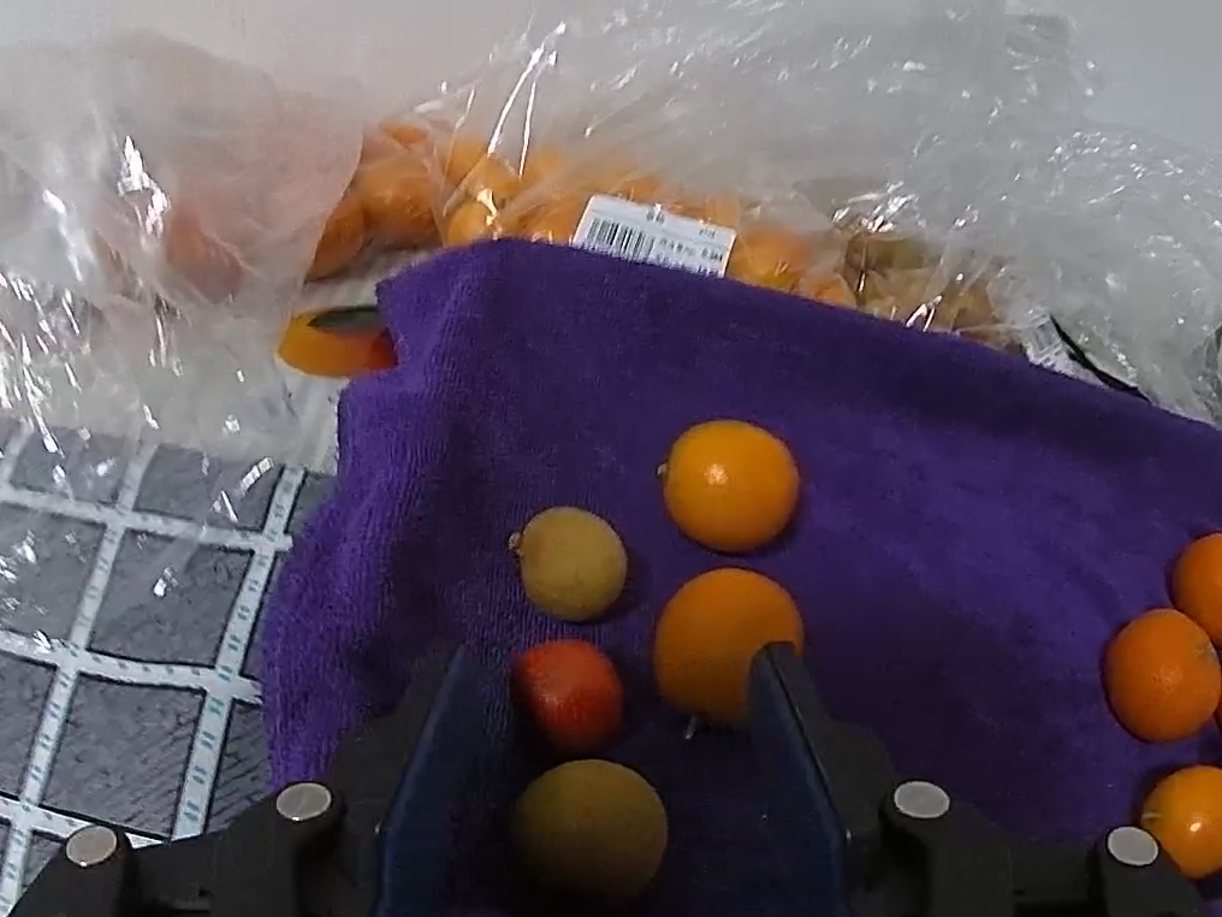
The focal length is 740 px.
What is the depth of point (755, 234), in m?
0.278
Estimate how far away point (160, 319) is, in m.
0.185
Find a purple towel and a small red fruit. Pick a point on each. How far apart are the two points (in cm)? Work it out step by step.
Purple towel: at (986, 512), depth: about 22.9 cm
Small red fruit: at (565, 686), depth: about 13.7 cm
Offset in the image plane: about 14.0 cm
Depth offset = 22.9 - 13.7 = 9.2 cm
Total distance = sqrt(offset in the image plane^2 + depth offset^2) = sqrt(14.0^2 + 9.2^2) = 16.8 cm
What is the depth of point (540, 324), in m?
0.210
